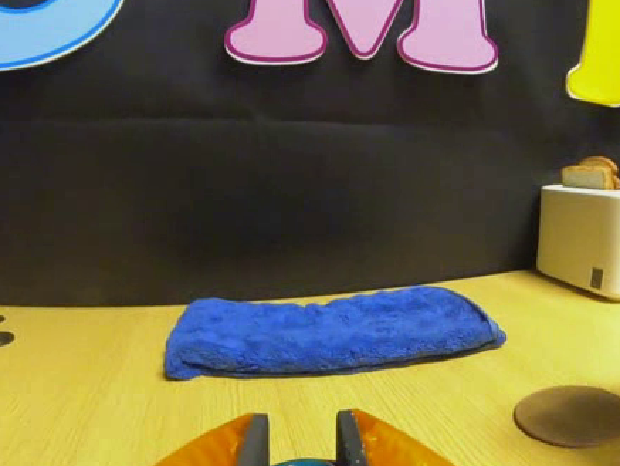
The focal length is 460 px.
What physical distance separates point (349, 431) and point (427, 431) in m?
0.220

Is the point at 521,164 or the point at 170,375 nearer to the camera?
the point at 170,375

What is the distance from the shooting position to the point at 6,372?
384 millimetres

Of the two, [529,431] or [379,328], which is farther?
[379,328]

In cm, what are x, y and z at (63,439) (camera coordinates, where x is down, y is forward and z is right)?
(18.2, 28.2, -18.8)

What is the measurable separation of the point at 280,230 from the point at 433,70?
1.052 ft

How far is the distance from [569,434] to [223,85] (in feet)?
1.740

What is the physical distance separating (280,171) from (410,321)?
0.856 feet

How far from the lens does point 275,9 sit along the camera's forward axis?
49.3 cm

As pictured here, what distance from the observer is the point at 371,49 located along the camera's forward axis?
1.772 ft

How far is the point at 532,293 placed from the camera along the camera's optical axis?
24.76 inches

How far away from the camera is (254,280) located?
2.016ft

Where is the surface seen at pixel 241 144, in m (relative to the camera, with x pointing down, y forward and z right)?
(-0.122, 0.548, -0.083)

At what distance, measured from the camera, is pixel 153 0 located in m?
0.453

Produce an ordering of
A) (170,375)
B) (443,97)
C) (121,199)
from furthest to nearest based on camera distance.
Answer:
1. (443,97)
2. (121,199)
3. (170,375)

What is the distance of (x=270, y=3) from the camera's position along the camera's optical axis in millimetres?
489

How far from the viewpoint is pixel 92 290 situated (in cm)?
57.1

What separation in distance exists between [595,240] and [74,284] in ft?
2.398

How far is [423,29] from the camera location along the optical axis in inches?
21.44

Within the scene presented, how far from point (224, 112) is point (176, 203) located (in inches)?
5.52

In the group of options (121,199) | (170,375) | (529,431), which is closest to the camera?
(529,431)

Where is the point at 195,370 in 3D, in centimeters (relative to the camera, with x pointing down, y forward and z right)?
(15.1, 41.9, -11.1)
